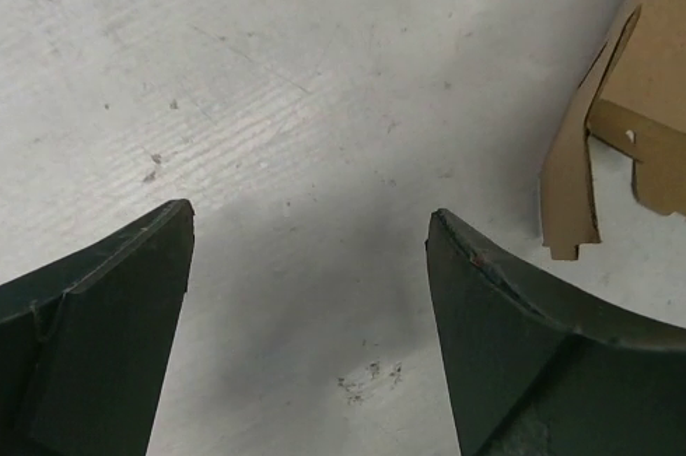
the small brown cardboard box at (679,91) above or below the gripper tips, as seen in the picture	above
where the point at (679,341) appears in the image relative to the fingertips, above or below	below
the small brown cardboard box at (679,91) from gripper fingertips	9.3 centimetres
